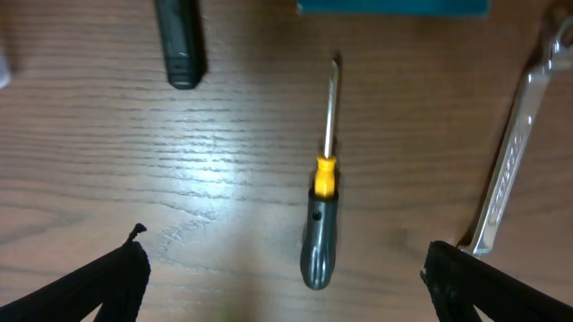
Q1. What is the Euclidean distance between the spot at pixel (239, 122) and the spot at pixel (243, 32) (metres)? Answer in JSON.
A1. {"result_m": 0.046}

Q2. how much behind the spot at pixel (496, 304) is the spot at pixel (298, 286)
I need it in metres. Answer in JSON.
A2. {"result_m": 0.158}

Q3. Please report the distance between the lens and the spot at pixel (489, 159). I need it in metres. Answer in JSON.
A3. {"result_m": 0.168}

Q4. Estimate, in the real 3D scene, the distance from the spot at pixel (489, 159) to the spot at pixel (500, 185). I need it in metres. Answer in JSON.
A4. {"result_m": 0.016}

